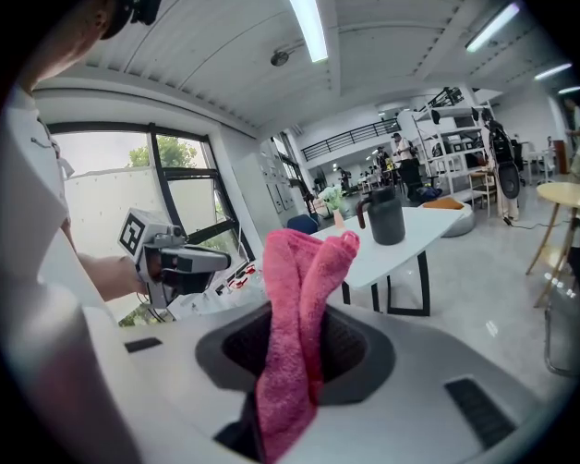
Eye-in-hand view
Operator: What's the straight distance from the kettle located at (386, 215) over to pixel (232, 206)? Round it.
Robot: around 2.1 m
Operator: How far does pixel (182, 282) lie from the point of view of this shot? Round it.
Robot: around 0.2 m
Operator: From this vantage point, how far off is the kettle located at (386, 215)? Round it.
Robot: around 0.4 m
Operator: How far away from the viewer does pixel (259, 132) sit? Round it.
Robot: around 2.8 m
Operator: what is distance of pixel (246, 213) to the camera
Round it.
Robot: around 2.1 m
Operator: From this vantage point, how far off is pixel (236, 290)? Round it.
Robot: around 1.3 m
